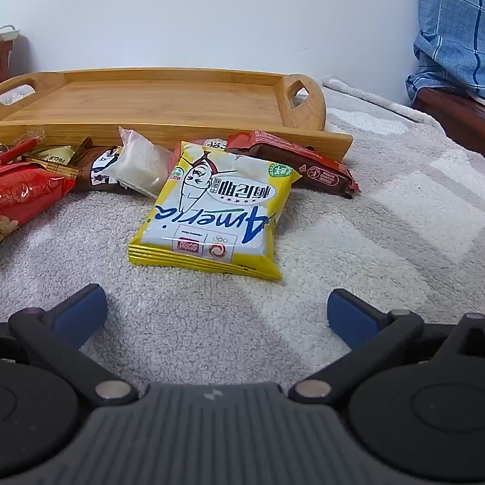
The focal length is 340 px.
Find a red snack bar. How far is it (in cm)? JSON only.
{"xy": [322, 173], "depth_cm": 21.6}
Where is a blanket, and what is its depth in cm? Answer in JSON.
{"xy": [436, 237], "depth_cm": 19.3}
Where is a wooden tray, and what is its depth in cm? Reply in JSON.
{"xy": [168, 105], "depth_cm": 34.5}
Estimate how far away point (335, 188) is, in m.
0.22
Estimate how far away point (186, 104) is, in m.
0.35
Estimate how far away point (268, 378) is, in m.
0.12
